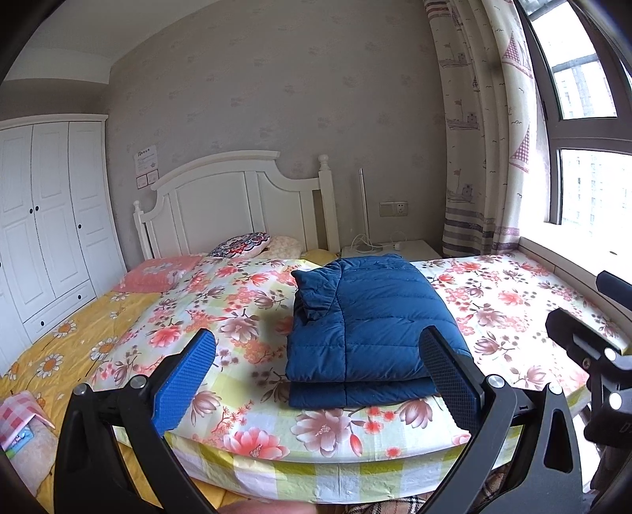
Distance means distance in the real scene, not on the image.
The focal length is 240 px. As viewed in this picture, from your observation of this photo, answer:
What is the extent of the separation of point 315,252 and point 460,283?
2.960 feet

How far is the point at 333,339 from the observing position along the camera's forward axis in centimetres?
28.1

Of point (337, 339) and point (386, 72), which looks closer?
point (337, 339)

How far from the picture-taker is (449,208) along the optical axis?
107.7cm

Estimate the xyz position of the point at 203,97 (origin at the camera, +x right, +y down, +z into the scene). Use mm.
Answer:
(-758, -1089, 1212)

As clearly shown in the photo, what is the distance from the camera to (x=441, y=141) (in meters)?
1.178

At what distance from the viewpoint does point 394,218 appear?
4.511ft

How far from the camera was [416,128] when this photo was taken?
3.856 ft

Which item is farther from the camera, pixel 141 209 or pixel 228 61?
pixel 141 209

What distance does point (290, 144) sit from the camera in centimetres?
129.2

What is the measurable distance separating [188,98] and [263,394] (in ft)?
5.858

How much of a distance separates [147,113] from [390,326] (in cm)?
208.9

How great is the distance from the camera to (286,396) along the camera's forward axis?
315mm

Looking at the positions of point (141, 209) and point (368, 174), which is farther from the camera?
point (141, 209)

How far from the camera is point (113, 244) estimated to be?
1595 millimetres

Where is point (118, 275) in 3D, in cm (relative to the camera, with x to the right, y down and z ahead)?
(-179.4, 12.5, 165.4)

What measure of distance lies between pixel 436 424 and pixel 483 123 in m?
1.075

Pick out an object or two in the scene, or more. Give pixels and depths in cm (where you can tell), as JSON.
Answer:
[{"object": "nightstand", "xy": [416, 250], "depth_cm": 123.0}, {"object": "white wardrobe", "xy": [47, 222]}, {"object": "dark blue quilted jacket", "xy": [367, 329], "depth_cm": 29.0}, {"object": "yellow sheet", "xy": [79, 335]}, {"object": "floral bedspread", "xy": [245, 301], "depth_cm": 52.9}, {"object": "white headboard", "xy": [236, 205], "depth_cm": 140.7}]
